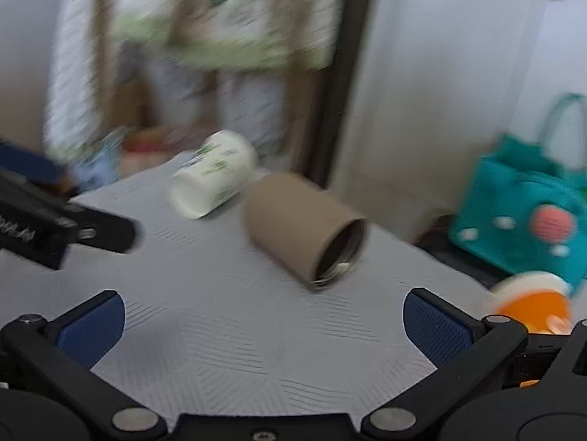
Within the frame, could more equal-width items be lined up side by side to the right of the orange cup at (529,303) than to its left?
no

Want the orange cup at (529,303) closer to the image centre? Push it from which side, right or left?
right

